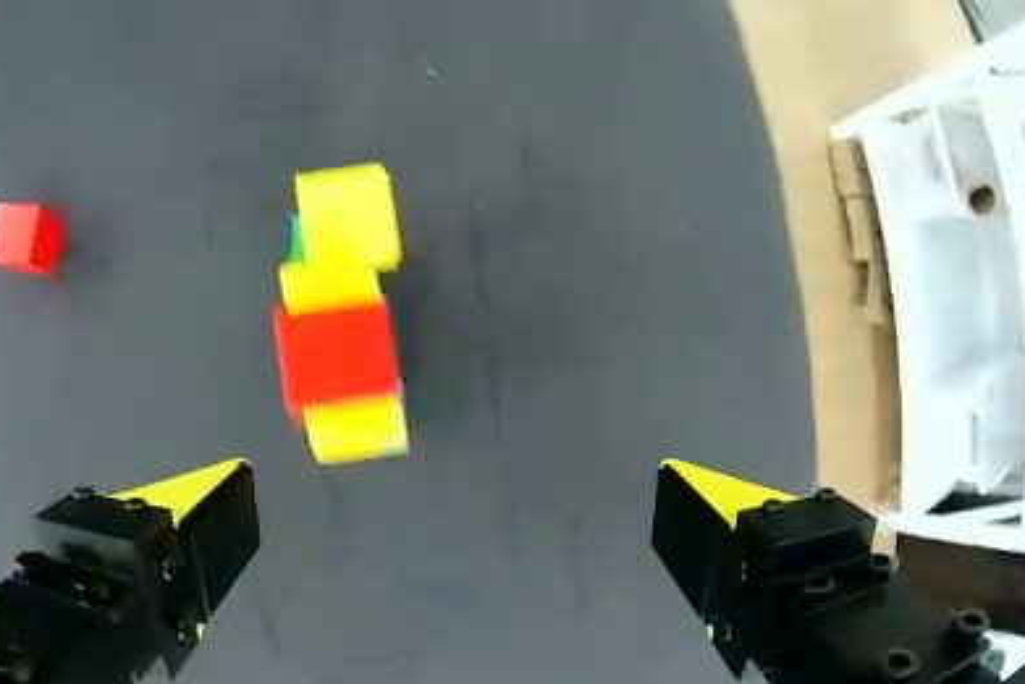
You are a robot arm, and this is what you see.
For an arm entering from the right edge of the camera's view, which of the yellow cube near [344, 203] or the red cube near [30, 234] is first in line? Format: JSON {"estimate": "the yellow cube"}
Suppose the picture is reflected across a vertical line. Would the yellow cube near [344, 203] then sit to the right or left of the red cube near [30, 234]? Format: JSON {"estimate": "left"}
